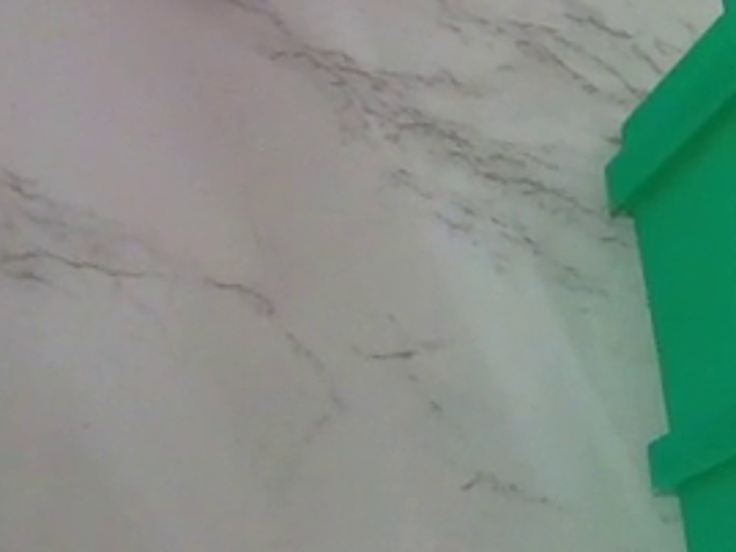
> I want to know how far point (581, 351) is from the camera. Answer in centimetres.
30.5 cm
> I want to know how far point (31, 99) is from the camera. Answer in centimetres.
29.0 cm
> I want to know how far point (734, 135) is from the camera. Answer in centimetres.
27.1 cm
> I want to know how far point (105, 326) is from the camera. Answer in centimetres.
27.0 cm
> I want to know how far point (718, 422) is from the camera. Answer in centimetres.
26.1 cm
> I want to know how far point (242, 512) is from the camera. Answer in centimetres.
26.0 cm
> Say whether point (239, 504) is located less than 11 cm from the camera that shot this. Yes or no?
no
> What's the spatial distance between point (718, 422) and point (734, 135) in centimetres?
7.5 cm
